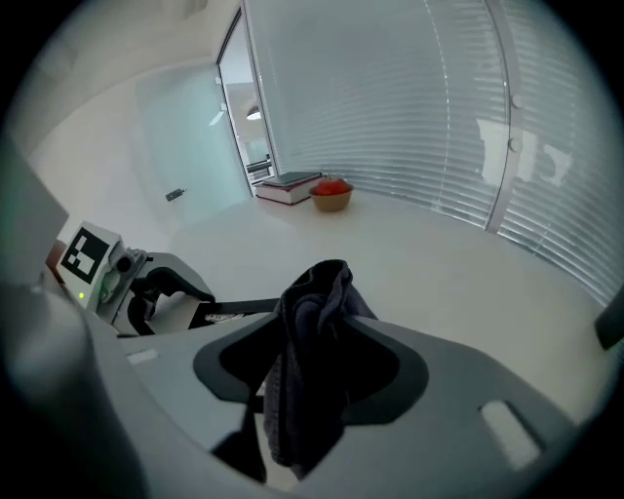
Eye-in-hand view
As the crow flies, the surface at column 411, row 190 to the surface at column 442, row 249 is 0.264 m.
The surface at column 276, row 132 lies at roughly 0.754 m from the camera.
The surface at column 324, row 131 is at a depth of 0.516 m.
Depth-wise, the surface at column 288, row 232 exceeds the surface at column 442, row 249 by 0.112 m.
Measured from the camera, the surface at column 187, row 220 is 1.372 m away.
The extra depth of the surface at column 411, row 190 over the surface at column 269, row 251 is 0.116 m.
